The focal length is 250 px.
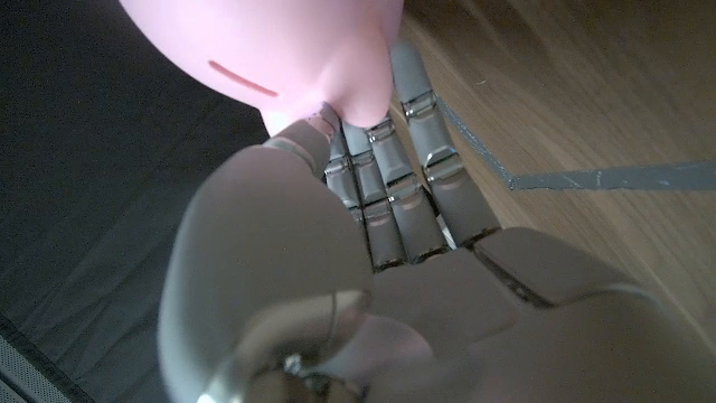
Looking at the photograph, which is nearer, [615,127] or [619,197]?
[615,127]

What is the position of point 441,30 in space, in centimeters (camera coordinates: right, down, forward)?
(6.7, -12.2, 18.7)

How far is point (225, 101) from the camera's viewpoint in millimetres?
501

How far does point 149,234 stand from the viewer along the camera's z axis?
20.29 inches

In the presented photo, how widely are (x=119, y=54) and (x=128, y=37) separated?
0.116ft

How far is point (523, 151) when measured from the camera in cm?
21.1

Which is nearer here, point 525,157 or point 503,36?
point 503,36

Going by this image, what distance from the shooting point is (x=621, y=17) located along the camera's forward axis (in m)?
0.105

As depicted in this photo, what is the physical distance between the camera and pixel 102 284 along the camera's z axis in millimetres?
520

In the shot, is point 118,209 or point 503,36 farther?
point 118,209

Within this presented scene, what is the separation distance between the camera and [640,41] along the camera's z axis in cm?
10.5

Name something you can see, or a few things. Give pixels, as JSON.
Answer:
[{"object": "piggy bank", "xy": [280, 50]}]

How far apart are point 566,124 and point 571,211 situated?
94mm

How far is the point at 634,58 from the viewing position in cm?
11.0

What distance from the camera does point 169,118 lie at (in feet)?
1.642

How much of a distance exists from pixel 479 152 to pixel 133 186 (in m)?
0.630

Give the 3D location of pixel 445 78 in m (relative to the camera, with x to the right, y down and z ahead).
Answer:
(0.083, -0.106, 0.222)

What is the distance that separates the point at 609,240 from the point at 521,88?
0.471 feet
